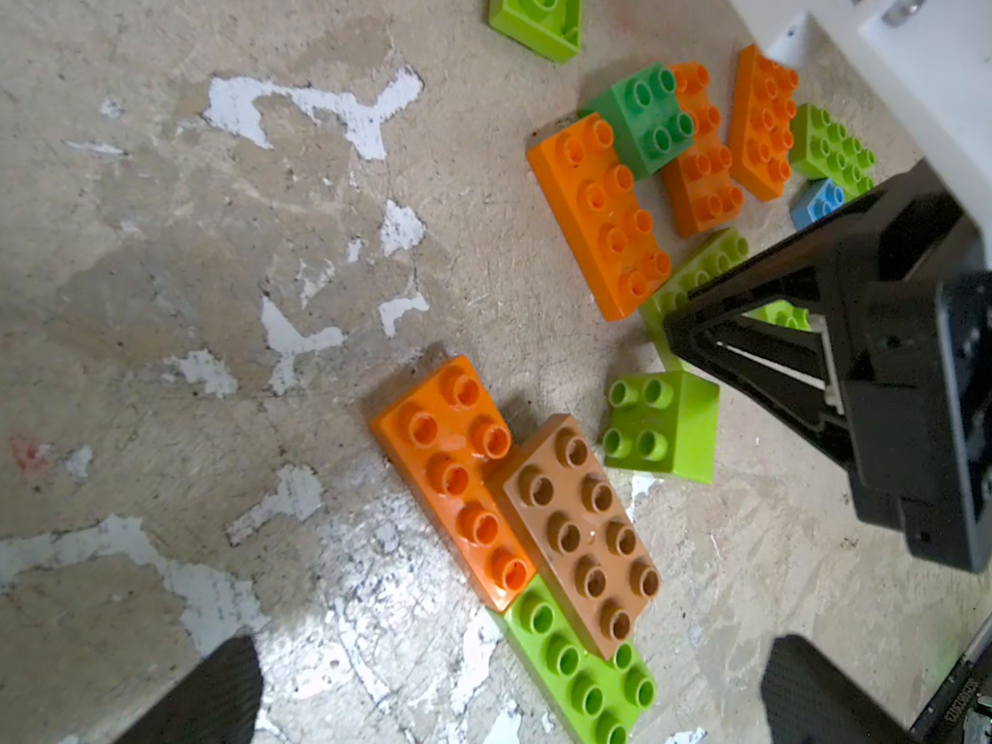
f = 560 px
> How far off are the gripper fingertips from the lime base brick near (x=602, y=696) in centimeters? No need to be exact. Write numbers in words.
ten centimetres
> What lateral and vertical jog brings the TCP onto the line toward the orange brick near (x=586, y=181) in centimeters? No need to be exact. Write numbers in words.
right: two centimetres, up: five centimetres
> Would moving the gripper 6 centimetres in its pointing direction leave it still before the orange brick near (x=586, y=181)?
yes
